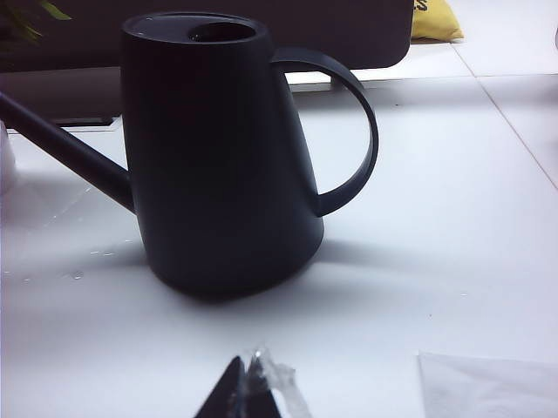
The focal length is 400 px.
Seen from the camera, the loop handle at (352, 131) lies at a depth of 19 inches.
Of the point at (274, 190) and the point at (460, 136), the one farther from the camera is the point at (460, 136).
Going straight from the loop handle at (352, 131) to the point at (170, 72) covers 12 inches.
The z-distance from the camera to the point at (524, 358) is 9 inches.
Measured from the camera, the point at (423, 91) is 22 inches away.
Of the point at (170, 72) and the point at (417, 310), the camera is closer to the point at (170, 72).
By my estimate, the point at (338, 279) is 12 inches from the camera.
Going straight from the point at (417, 310) to the point at (338, 279) covers 2 inches.
